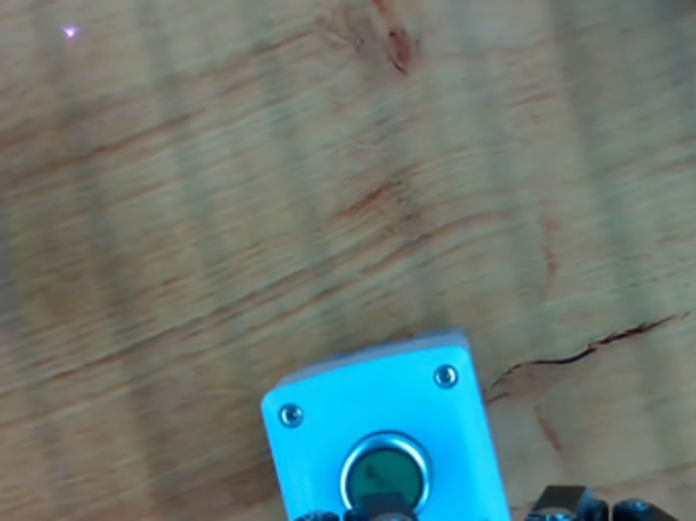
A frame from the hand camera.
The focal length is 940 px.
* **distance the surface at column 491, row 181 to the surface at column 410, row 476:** 13 cm
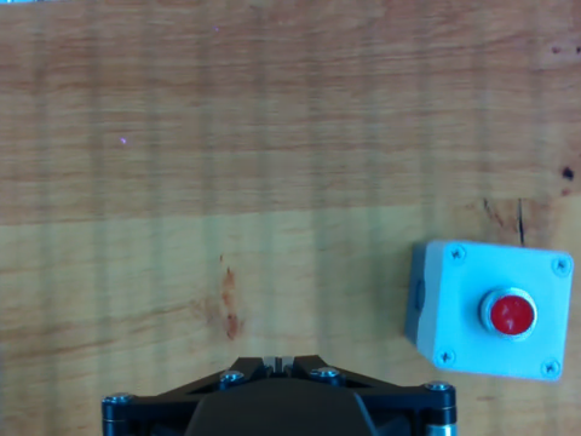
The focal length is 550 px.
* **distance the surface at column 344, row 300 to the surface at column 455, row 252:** 11 cm
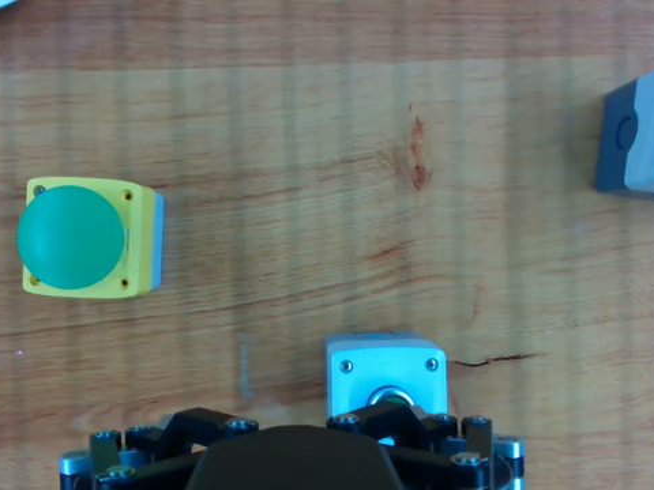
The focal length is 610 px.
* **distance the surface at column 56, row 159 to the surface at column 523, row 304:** 35 cm
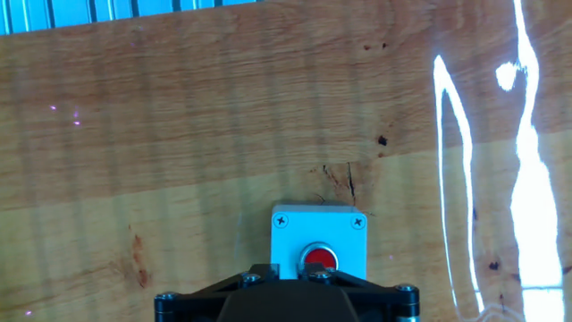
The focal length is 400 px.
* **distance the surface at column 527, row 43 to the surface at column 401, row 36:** 12 cm
